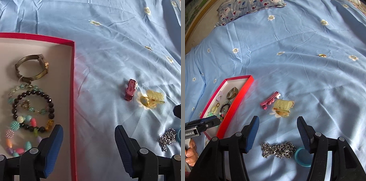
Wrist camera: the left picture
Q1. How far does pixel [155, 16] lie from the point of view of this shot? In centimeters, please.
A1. 49.8

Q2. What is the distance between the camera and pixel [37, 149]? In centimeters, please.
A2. 7.3

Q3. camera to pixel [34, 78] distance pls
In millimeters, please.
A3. 185

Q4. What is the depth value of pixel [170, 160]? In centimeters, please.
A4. 6.3

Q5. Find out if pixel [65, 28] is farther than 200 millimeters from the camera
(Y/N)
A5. Y

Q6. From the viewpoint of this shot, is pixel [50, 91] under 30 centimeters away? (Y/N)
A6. Y

